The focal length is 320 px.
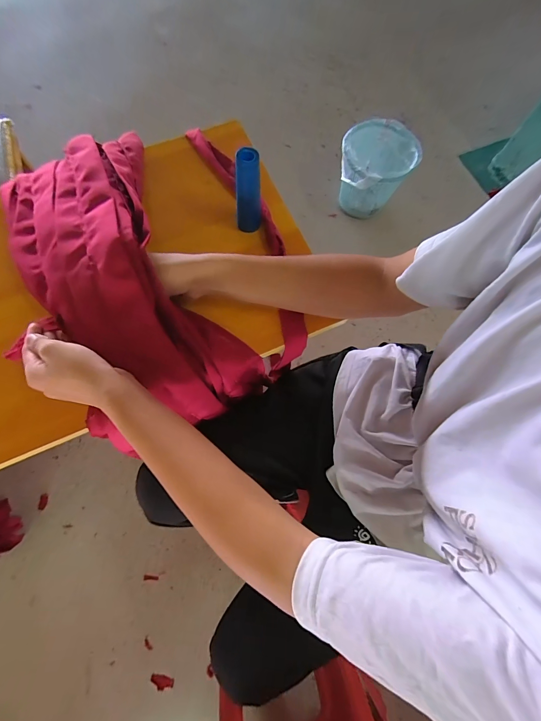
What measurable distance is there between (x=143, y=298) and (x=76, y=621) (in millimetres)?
1095

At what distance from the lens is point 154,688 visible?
2.919 feet

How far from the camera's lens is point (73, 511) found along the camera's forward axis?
1.016 m

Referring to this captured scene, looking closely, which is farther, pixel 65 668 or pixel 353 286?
pixel 65 668

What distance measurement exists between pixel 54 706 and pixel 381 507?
1117 millimetres

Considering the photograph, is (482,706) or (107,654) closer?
(482,706)

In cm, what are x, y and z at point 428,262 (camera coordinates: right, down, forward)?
(15.5, -9.6, 31.0)

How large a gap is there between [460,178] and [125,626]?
7.098ft

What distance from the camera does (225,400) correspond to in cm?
48.7

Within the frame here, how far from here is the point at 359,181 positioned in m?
1.112

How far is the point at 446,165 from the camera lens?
1474 mm

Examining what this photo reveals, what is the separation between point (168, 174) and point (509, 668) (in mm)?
621

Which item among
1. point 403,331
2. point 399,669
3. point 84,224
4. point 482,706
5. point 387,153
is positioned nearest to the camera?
point 482,706

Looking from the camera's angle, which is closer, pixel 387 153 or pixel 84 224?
pixel 84 224

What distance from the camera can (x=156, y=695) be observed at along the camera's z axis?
88.6cm

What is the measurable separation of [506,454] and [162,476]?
11.64 inches

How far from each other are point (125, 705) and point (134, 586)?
0.918 feet

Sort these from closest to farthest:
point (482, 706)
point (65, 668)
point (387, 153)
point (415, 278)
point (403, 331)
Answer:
point (482, 706) → point (415, 278) → point (403, 331) → point (65, 668) → point (387, 153)

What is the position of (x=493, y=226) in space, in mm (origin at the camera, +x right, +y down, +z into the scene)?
(186, -112, 263)

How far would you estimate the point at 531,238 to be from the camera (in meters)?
0.234

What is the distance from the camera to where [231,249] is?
19.44 inches

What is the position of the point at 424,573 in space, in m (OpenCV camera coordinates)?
(0.119, 0.164, 0.244)

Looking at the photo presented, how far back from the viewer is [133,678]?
0.891 meters
